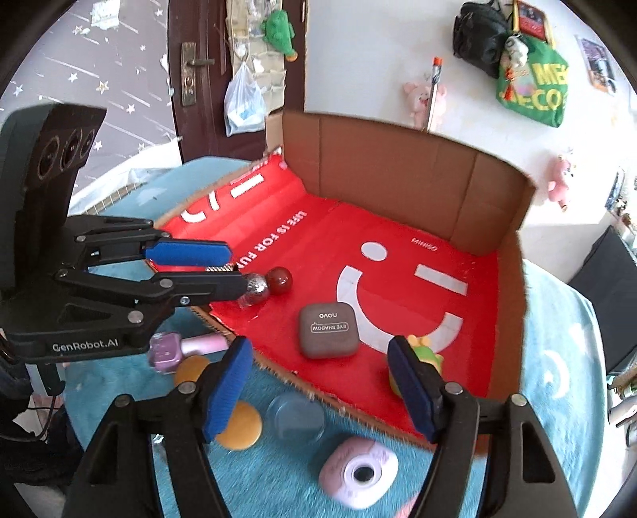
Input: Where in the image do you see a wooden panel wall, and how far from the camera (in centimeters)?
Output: I can't spot any wooden panel wall.
Input: Locate the cardboard box with one point.
Output: (397, 159)
